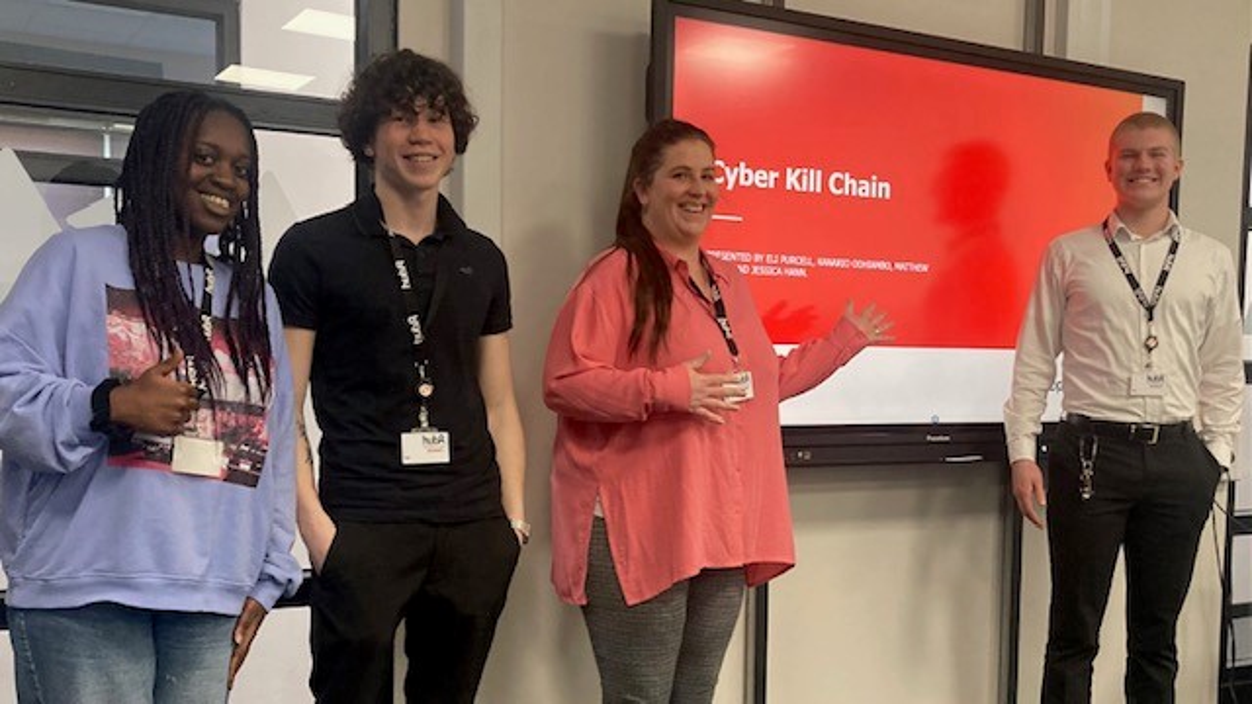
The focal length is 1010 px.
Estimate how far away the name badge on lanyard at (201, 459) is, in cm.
133.6
